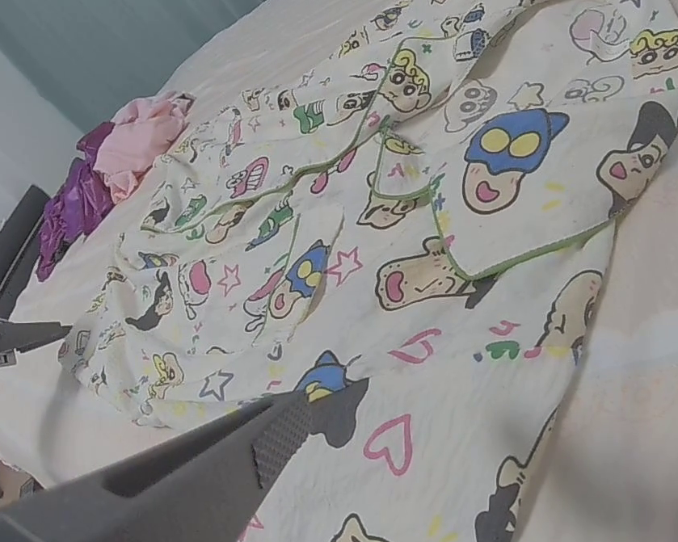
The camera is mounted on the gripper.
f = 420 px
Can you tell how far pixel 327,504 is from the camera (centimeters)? 17.3 centimeters
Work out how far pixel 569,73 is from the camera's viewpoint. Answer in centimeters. 19.0 centimeters
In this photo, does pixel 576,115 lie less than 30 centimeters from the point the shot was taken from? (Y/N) Y
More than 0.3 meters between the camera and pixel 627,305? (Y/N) N
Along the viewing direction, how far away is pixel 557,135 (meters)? 0.141 meters
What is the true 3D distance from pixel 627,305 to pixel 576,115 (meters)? 0.077 meters
